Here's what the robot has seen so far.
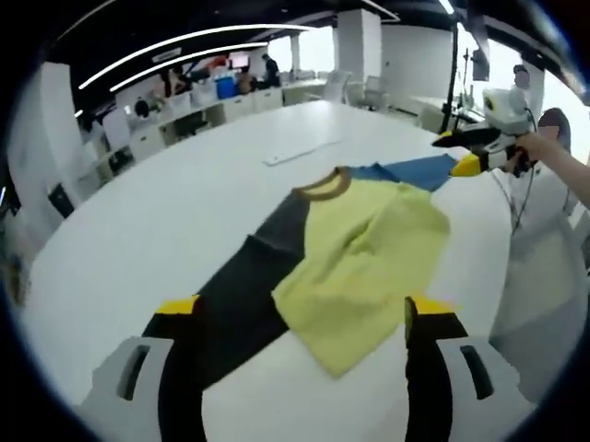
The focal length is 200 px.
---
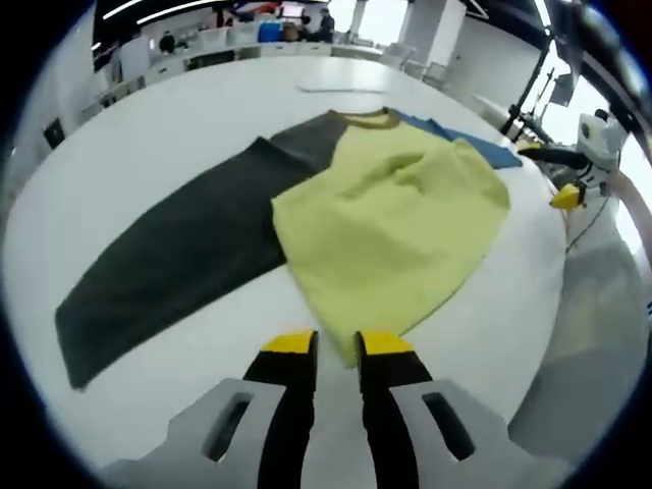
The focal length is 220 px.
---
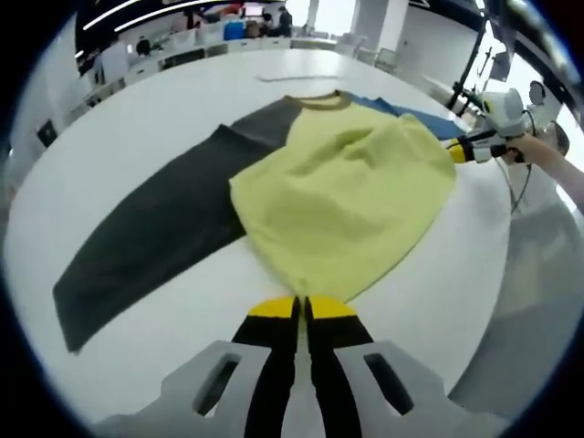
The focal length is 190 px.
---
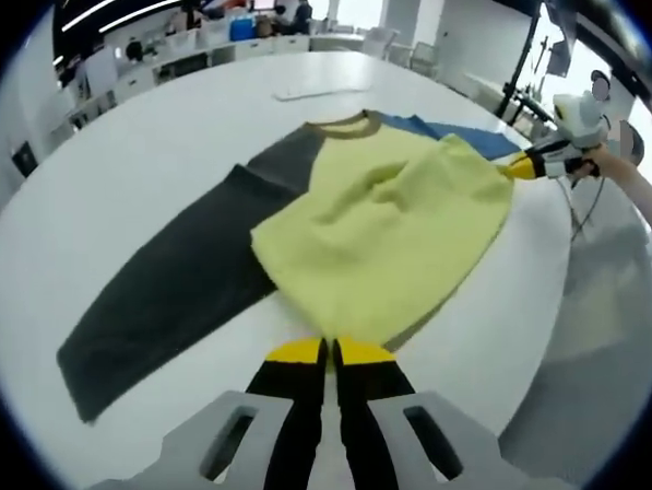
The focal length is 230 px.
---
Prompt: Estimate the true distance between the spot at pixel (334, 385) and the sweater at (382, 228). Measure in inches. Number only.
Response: 5.3

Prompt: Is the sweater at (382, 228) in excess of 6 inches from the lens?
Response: yes

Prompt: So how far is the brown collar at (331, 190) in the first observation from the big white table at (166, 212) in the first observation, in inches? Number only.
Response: 14.8

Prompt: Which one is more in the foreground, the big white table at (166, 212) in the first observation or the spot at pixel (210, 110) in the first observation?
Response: big white table at (166, 212) in the first observation

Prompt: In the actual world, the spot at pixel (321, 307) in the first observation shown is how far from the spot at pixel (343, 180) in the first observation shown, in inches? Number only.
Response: 10.9

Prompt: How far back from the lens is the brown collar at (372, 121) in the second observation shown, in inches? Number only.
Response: 12.1

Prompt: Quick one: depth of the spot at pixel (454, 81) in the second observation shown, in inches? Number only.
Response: 128.0

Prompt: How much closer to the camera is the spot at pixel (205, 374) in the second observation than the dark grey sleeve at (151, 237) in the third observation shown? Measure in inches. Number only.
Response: 1.4

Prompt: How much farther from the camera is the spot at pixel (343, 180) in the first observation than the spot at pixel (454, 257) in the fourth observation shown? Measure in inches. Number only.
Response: 8.2

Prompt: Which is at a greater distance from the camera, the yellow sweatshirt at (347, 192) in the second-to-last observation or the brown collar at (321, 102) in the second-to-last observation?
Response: brown collar

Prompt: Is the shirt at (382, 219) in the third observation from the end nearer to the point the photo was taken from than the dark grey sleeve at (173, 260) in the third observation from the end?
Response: no

